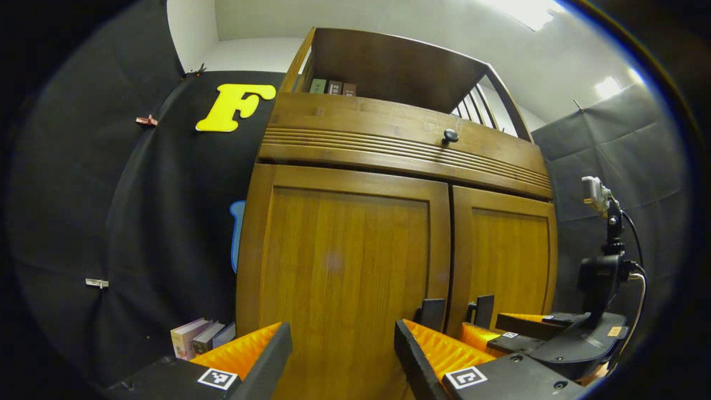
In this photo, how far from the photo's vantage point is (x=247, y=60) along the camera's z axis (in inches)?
37.19

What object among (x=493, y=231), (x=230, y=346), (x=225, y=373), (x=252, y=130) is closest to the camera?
(x=225, y=373)

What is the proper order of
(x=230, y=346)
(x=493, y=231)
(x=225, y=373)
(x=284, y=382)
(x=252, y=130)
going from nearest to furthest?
(x=225, y=373)
(x=230, y=346)
(x=284, y=382)
(x=493, y=231)
(x=252, y=130)

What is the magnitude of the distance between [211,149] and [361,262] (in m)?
0.756

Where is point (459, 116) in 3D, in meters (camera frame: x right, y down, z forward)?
(0.429, -0.393, 0.807)

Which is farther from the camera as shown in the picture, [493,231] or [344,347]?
[493,231]

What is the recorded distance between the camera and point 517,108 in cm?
46.4

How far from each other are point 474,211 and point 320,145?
257mm

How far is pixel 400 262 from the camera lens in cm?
28.4

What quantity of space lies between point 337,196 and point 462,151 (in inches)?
9.16

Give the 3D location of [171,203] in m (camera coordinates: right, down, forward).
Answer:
(-0.637, 0.000, 0.603)

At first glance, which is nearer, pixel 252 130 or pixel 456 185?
pixel 456 185

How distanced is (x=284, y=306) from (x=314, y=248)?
0.092 metres

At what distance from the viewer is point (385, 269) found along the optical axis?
0.913 ft

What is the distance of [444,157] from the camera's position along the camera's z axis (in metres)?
0.340

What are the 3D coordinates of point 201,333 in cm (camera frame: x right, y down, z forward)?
(-32.1, 31.2, 31.3)

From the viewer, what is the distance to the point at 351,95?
647mm

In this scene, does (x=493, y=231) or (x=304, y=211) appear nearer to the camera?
(x=304, y=211)

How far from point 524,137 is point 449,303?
48.7cm

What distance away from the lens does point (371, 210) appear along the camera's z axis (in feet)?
0.981

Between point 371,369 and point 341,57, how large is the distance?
35.58 inches

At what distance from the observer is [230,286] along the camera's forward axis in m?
0.602

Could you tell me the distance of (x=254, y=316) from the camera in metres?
0.225
